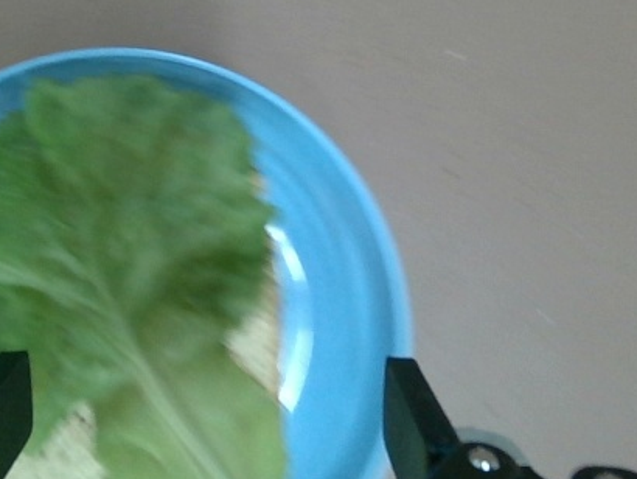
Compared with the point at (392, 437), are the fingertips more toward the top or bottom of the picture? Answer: Top
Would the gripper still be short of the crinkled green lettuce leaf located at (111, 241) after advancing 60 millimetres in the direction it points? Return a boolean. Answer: False
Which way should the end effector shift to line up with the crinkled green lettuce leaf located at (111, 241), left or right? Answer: left
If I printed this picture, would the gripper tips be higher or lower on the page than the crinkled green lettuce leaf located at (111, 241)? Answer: Lower
